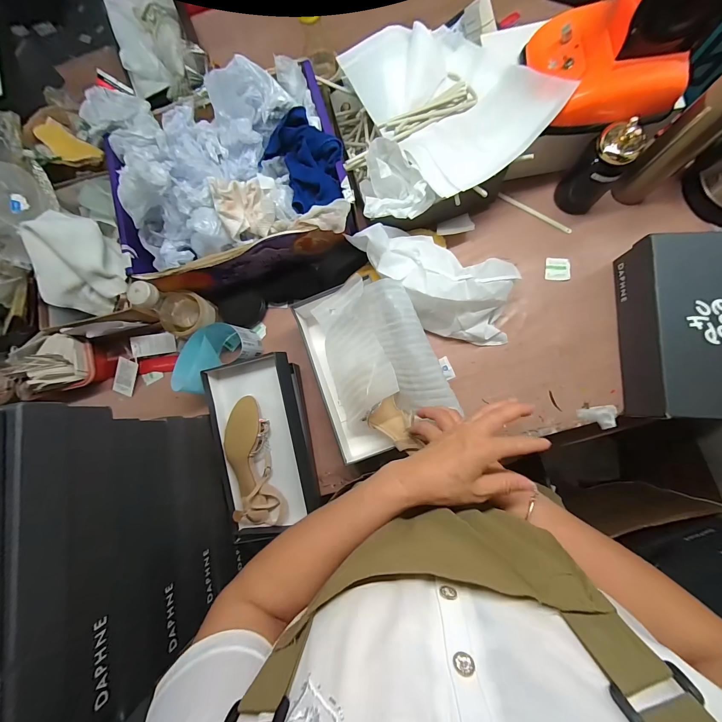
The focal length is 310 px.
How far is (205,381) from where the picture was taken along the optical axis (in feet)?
1.91

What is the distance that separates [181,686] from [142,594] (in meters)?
0.19

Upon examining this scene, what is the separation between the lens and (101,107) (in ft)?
1.81

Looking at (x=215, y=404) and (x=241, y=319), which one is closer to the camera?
(x=215, y=404)

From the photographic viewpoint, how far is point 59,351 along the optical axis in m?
0.60

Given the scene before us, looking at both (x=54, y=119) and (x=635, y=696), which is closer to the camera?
(x=635, y=696)

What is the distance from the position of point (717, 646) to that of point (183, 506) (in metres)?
0.58

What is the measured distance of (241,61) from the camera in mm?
520

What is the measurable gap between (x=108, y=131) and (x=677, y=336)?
1018 millimetres

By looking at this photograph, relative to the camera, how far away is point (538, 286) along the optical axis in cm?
61.4

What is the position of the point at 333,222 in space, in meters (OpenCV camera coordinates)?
(-0.045, -0.228, 0.518)

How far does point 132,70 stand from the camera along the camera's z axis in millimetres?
652

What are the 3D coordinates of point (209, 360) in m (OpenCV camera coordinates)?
(-0.284, -0.001, 0.589)

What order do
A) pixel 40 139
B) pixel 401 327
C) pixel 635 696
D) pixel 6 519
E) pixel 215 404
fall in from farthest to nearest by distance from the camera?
pixel 40 139 > pixel 215 404 > pixel 401 327 > pixel 6 519 > pixel 635 696

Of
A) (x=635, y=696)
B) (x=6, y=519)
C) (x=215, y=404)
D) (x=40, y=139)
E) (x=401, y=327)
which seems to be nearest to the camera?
(x=635, y=696)

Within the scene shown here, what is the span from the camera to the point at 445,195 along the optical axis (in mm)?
503

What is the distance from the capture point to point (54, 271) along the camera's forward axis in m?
0.54

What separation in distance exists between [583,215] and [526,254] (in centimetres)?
13.2

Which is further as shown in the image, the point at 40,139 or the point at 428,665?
the point at 40,139

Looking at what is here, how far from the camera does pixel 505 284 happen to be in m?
0.54

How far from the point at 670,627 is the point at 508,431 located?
0.33 m

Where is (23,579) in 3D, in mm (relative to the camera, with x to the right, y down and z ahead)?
(-267, 173, 249)

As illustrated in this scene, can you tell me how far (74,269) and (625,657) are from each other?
80.9 centimetres
